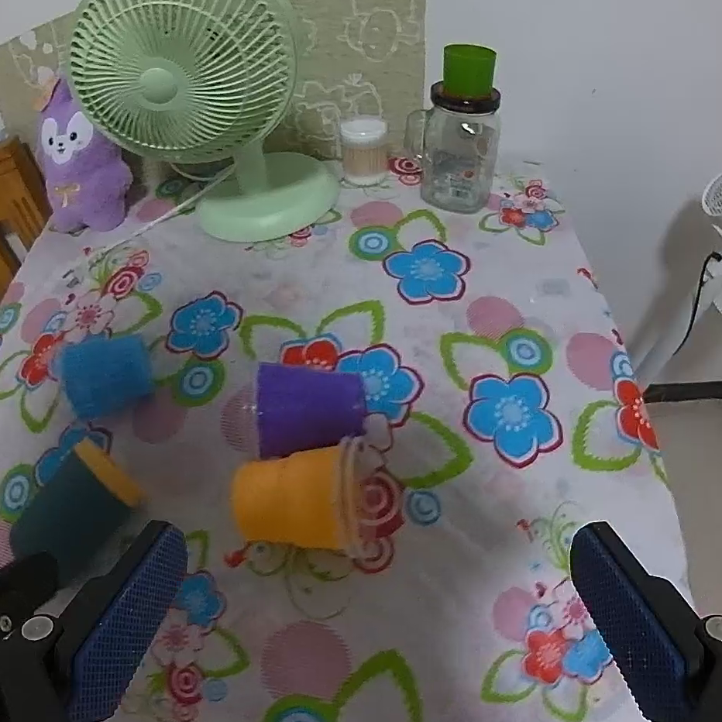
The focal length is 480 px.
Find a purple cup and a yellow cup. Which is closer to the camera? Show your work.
Purple cup: pixel (305, 409), depth ≈ 31.8 cm
Yellow cup: pixel (301, 500), depth ≈ 28.2 cm
Comparison: 28.2 < 31.8
Closer to the camera: yellow cup
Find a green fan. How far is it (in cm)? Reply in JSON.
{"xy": [180, 56], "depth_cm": 28.6}
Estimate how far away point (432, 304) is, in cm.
44.9
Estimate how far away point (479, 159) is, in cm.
46.8
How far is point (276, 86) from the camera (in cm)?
34.2
